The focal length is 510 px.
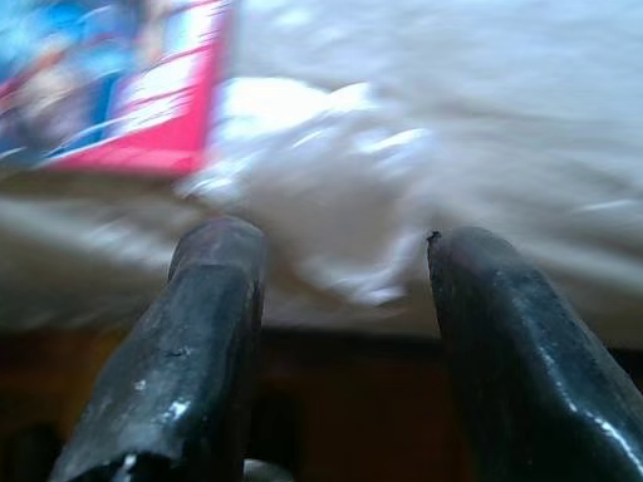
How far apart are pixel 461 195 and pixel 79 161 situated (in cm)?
21.6

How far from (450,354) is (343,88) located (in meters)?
0.23

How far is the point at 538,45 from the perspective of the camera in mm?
302

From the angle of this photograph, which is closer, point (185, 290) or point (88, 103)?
point (185, 290)

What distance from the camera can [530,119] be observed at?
0.30 meters

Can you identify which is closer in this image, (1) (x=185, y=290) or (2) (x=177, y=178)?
(1) (x=185, y=290)

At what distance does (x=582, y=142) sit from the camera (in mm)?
297

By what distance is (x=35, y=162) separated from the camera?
28.1 cm

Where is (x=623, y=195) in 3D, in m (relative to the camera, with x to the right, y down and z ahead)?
(0.183, -0.028, 0.300)

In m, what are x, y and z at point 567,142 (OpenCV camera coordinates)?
(0.147, -0.059, 0.296)

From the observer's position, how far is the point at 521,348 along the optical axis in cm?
6.3

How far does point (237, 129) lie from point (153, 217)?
70 mm

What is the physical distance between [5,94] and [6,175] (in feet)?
0.15

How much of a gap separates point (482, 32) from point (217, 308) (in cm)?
29.6

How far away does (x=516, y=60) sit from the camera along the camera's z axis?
0.30 m

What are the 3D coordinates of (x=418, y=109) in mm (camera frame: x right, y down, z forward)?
(57, -77, 291)

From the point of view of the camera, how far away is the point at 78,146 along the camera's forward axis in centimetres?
27.8

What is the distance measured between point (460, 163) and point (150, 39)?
192 mm

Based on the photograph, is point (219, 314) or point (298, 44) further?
point (298, 44)

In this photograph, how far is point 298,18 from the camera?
29.6 centimetres

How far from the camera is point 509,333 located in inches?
2.54
